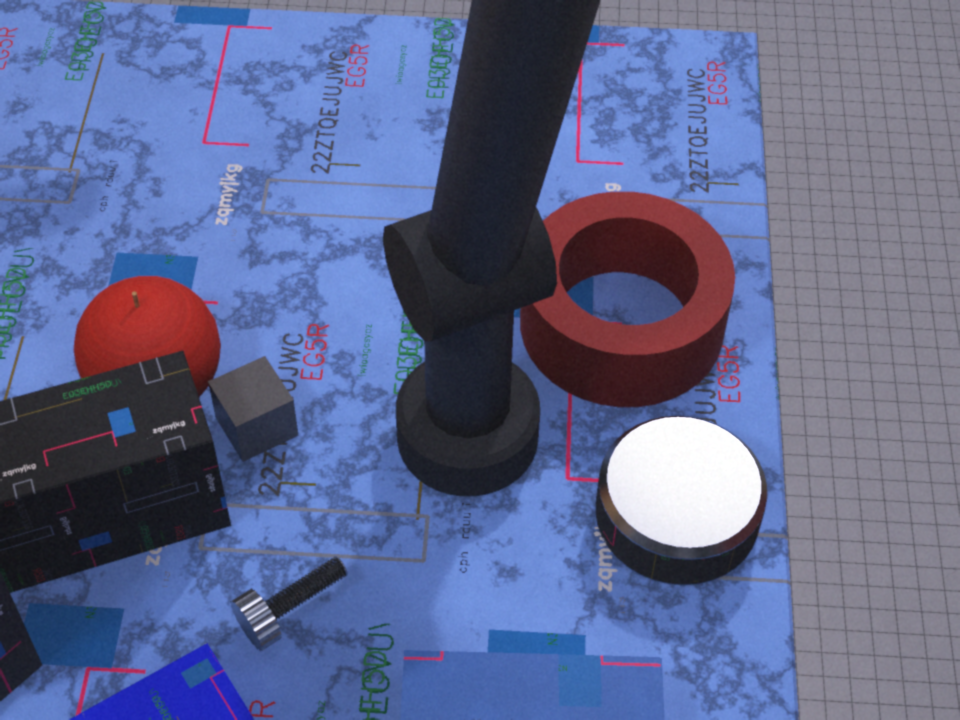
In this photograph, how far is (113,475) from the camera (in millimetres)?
778

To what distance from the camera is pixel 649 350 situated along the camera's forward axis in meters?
0.86

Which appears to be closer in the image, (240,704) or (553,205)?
(240,704)

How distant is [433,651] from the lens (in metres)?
0.77

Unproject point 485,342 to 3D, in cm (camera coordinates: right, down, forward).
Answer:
(0.3, -0.8, 77.9)

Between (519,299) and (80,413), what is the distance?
221mm

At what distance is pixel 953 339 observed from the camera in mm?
1779

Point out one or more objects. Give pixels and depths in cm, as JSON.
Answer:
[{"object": "bolt", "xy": [268, 611], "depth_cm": 79.0}, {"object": "can", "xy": [680, 500], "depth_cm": 82.0}]

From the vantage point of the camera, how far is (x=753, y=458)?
2.744ft

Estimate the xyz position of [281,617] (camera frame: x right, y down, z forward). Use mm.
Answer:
(-99, 128, 818)

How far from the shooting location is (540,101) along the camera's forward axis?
59.8 centimetres

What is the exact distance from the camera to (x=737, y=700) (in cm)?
79.4

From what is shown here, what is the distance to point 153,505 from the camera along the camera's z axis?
2.654 ft

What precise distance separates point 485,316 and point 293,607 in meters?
0.18

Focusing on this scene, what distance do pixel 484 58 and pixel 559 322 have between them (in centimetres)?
30.2

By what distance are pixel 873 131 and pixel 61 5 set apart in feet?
3.79

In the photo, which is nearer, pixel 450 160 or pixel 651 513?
pixel 450 160

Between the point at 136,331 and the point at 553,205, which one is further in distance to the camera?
the point at 553,205
